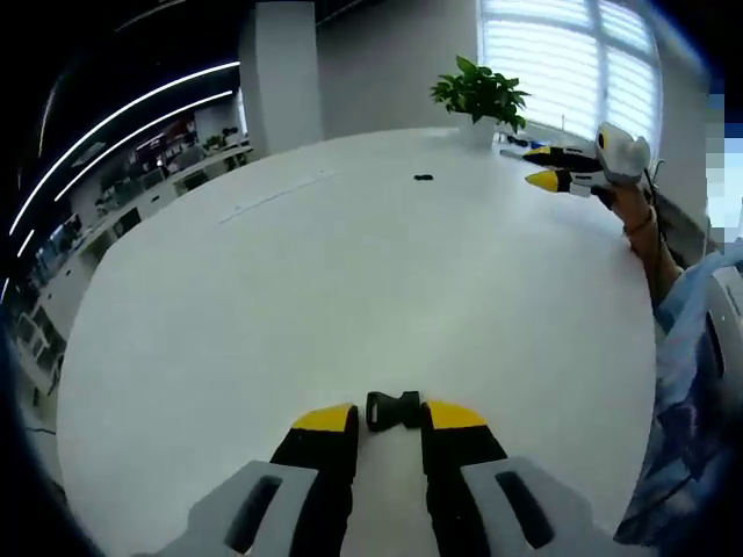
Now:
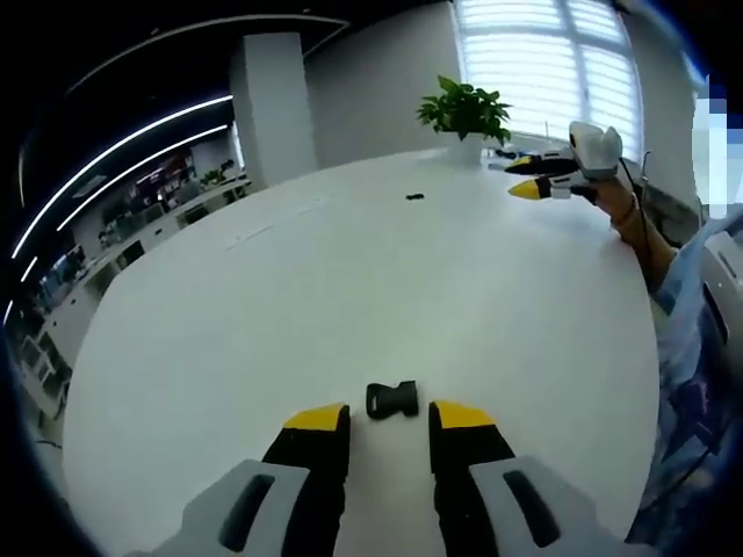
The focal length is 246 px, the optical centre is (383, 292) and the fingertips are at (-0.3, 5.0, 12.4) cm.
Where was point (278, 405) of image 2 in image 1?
[277, 401]
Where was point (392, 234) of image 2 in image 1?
[398, 219]
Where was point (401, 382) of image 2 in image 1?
[403, 392]
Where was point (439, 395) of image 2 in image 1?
[434, 396]
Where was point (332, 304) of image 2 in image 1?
[330, 294]
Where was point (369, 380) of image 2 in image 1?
[370, 386]
